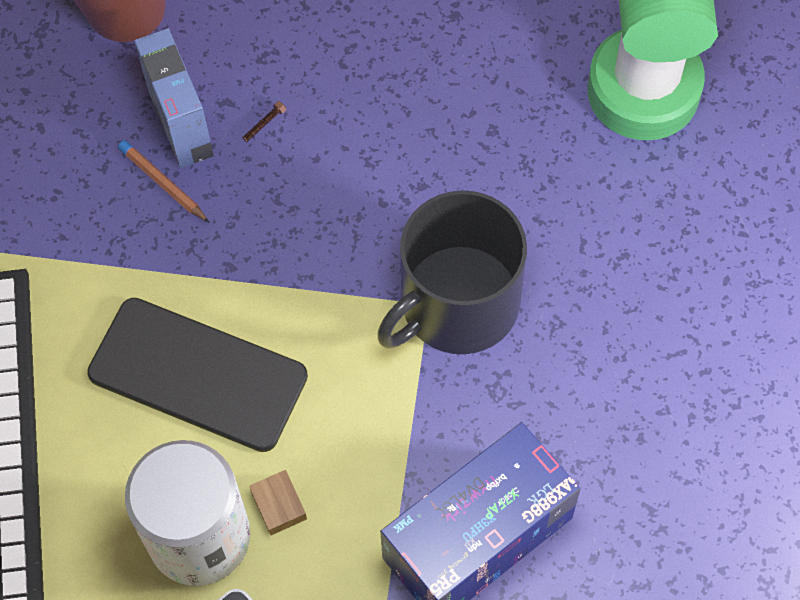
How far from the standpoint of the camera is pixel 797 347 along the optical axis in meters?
1.29

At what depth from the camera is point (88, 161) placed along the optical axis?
136.1 cm

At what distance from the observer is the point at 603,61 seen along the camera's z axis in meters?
1.35

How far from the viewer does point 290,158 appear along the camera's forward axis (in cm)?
136.0

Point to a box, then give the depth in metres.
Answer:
(480, 520), 1.163 metres

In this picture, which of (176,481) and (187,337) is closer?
(176,481)

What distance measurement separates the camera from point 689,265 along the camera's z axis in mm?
1318

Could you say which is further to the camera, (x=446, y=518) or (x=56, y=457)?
(x=56, y=457)

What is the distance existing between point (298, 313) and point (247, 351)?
5.1 centimetres

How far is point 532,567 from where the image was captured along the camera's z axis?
1.23m

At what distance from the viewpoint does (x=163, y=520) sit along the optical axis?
3.698ft

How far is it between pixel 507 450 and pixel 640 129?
308 mm

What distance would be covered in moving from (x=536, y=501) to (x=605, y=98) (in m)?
0.35

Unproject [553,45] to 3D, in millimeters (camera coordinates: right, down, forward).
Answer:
(125, -207, 1399)

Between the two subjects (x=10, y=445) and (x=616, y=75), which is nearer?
(x=10, y=445)

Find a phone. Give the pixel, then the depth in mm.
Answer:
(198, 374), 1278 mm

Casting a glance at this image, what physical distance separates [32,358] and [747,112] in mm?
592

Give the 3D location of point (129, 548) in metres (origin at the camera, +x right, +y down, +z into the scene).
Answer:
(-0.194, 0.178, 1.233)

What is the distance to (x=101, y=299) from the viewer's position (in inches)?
51.66
